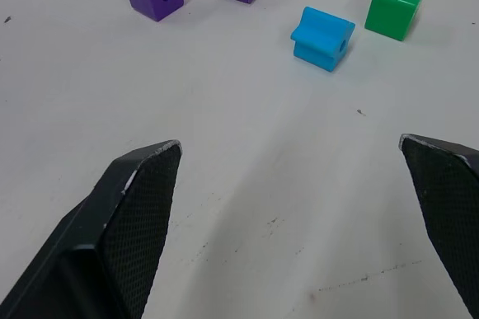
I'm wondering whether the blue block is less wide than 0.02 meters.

no

